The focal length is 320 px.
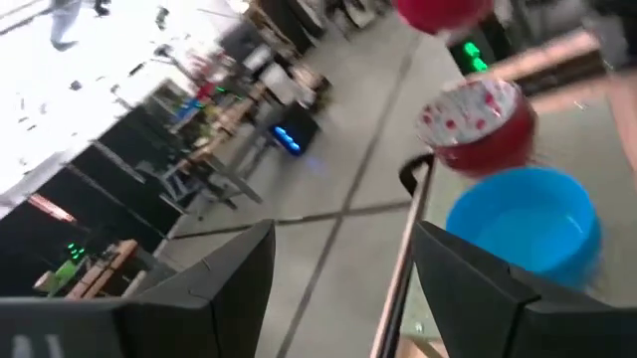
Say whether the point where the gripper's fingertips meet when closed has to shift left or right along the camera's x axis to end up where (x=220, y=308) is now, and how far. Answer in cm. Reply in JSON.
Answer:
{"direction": "left", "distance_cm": 2.9}

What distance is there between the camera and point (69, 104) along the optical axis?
12.077 feet

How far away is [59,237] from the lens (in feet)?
11.273

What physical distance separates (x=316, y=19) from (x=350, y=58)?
0.977 metres

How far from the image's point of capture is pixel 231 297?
0.065 meters

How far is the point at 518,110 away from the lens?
0.346 meters

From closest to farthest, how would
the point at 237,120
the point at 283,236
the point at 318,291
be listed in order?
the point at 318,291
the point at 283,236
the point at 237,120

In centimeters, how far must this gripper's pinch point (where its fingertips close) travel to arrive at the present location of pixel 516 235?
27.6

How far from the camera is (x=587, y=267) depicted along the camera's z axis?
0.841ft

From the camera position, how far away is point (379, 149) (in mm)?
2879

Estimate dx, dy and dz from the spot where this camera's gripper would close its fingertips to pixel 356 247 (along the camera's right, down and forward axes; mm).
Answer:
(233, 421, 2066)

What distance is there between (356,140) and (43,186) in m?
3.473

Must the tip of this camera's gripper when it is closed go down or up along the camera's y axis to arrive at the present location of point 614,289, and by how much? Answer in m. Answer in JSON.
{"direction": "down", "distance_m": 0.072}

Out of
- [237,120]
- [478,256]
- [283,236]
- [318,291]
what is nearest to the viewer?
[478,256]

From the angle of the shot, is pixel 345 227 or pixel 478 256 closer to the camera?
pixel 478 256

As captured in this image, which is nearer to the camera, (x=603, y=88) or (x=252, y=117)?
(x=603, y=88)

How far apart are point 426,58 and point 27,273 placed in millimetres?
4633

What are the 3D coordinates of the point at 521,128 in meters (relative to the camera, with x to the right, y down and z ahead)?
(0.215, -0.057, 0.344)

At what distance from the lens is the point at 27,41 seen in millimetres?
3516

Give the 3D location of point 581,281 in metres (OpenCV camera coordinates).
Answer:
(0.219, 0.084, 0.267)

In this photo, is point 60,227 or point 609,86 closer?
point 609,86

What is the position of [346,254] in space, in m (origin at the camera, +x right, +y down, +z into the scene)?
(0.178, 0.492, 2.198)

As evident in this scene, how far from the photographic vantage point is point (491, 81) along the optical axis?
0.394 metres

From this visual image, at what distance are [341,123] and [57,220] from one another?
3.348 meters

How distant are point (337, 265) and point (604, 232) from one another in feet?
6.450

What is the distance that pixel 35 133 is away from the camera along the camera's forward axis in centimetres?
351.1

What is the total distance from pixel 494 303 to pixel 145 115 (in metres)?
4.315
